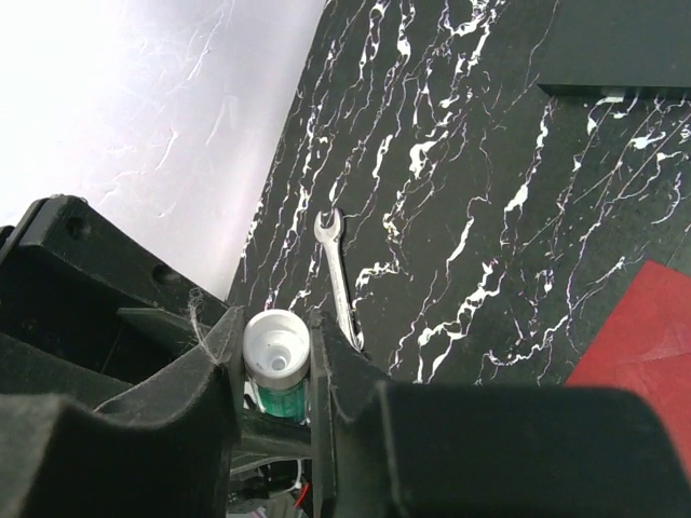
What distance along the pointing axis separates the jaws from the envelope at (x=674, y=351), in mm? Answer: Looks like 77 mm.
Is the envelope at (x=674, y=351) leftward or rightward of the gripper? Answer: The answer is right.
